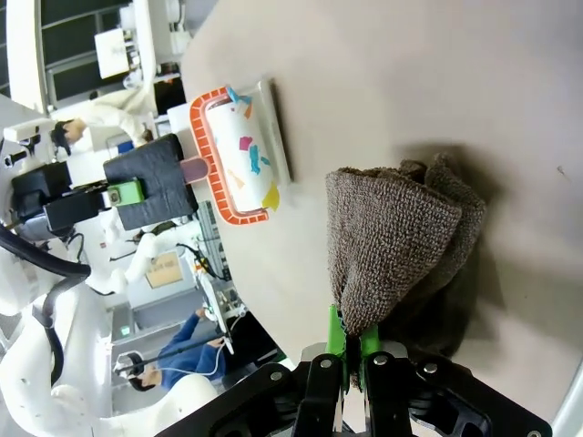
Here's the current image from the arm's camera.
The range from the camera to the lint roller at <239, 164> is 27.5 cm.
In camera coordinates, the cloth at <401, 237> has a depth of 10.9 cm.
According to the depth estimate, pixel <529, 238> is 12.0 cm from the camera.
